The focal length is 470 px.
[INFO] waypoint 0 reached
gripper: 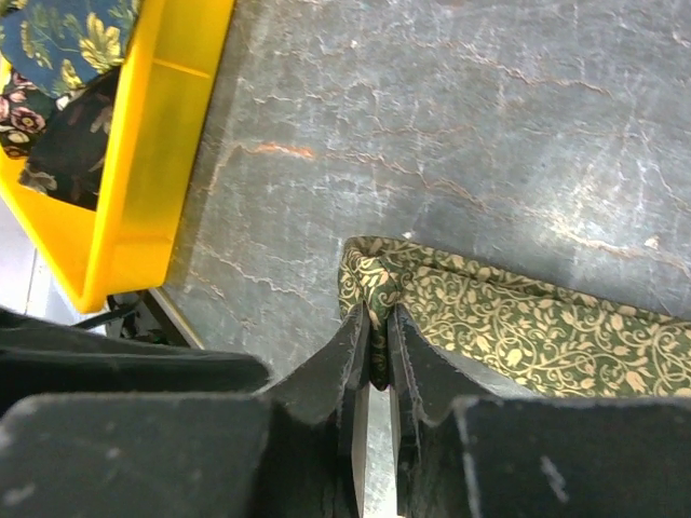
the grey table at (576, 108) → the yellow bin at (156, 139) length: 0.259 m
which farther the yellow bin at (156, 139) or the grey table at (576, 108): the yellow bin
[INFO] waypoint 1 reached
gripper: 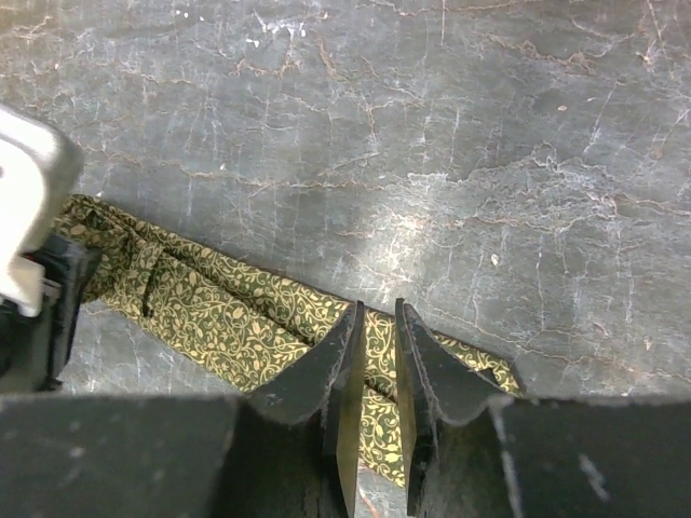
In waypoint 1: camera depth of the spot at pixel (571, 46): 0.201 m
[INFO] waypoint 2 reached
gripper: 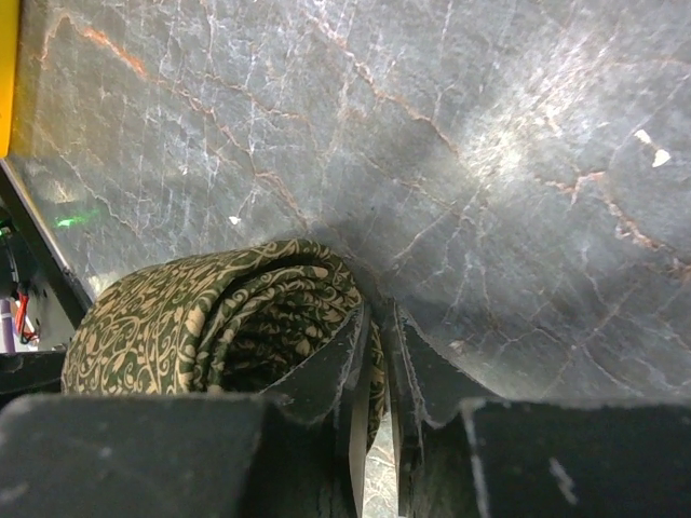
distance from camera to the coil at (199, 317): 0.123 m
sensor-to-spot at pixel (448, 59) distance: 0.121 m
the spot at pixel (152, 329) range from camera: 0.132 m
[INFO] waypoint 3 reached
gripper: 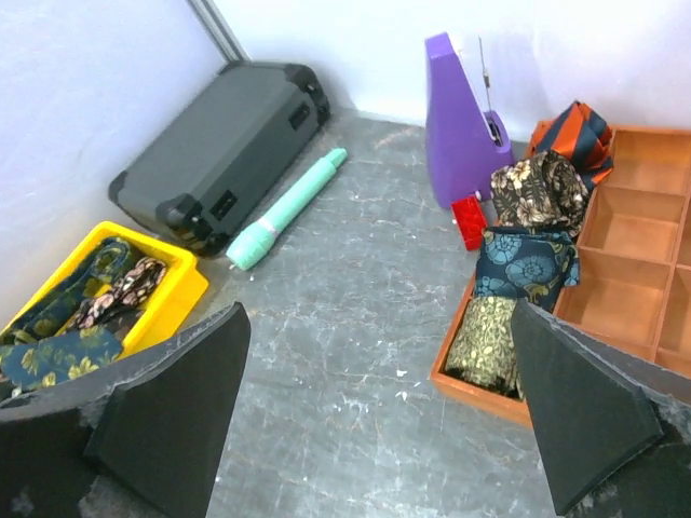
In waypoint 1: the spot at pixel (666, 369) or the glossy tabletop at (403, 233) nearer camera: the spot at pixel (666, 369)
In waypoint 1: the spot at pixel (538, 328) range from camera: 0.205 m
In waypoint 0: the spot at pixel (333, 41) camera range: 0.256 m
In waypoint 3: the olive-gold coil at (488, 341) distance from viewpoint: 0.384 m
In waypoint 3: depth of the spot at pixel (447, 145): 0.521 m
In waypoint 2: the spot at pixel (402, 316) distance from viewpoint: 0.139 m
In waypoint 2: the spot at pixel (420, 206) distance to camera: 0.137 m
